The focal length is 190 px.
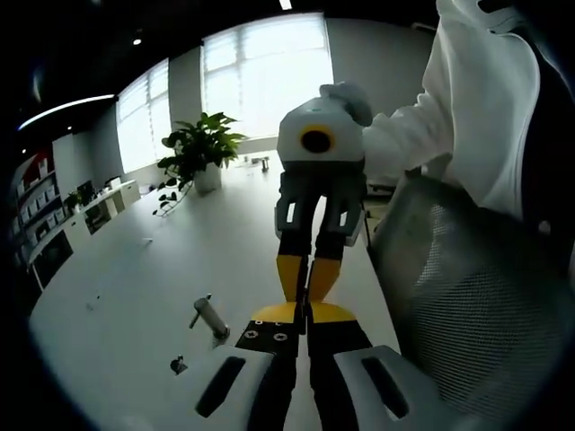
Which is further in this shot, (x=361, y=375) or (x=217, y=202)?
(x=217, y=202)

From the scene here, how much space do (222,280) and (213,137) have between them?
65.8cm

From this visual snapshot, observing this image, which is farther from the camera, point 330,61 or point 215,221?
point 330,61

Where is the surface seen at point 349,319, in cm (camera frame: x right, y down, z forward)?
(2.6, 5.4, 8.9)

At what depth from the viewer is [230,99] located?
205.7 cm

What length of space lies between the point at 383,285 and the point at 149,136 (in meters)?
3.812

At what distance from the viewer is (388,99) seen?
1.846m

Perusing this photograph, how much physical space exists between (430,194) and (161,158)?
11.825 feet

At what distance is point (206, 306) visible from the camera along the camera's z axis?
17.5cm

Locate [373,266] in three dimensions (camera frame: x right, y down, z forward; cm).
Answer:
(13.7, 8.8, 32.8)

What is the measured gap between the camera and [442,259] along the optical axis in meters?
0.203

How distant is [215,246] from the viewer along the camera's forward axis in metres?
0.394

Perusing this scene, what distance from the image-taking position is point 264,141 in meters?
2.272

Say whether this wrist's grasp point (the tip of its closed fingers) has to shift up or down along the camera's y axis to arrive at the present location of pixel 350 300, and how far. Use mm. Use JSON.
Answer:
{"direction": "down", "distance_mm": 56}

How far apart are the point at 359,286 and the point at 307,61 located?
256.7 cm

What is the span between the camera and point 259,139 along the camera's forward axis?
2.265m

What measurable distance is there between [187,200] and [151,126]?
3023 millimetres

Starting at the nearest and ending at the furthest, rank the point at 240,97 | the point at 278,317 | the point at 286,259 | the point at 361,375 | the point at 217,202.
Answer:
the point at 361,375
the point at 278,317
the point at 286,259
the point at 217,202
the point at 240,97

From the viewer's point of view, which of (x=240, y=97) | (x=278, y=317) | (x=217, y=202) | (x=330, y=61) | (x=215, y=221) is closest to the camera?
(x=278, y=317)

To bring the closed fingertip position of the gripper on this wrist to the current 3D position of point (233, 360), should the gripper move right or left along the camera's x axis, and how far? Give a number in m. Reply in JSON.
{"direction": "left", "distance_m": 0.028}

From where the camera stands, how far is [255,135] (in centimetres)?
229.3

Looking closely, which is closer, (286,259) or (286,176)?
(286,259)

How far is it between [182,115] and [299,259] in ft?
9.920

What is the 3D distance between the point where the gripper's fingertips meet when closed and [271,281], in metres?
0.189

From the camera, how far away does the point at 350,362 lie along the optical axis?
0.053 metres

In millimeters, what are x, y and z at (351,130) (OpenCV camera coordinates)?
(40, -68, 130)

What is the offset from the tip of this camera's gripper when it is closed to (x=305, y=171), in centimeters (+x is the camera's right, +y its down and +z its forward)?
(0.2, -10.2, 5.8)
